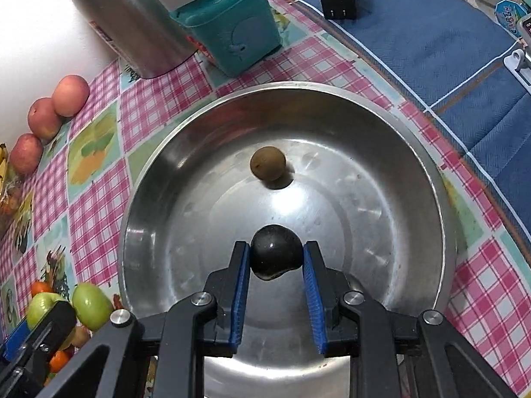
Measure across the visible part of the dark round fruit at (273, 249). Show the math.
Real size ≈ 2.4 cm
Edge pixels: (263, 227), (284, 274)
Apparent size = √((284 − 263)² + (274 − 227)²) = 51 px
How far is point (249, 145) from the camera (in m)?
0.211
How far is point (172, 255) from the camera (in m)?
0.197
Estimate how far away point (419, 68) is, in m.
0.194
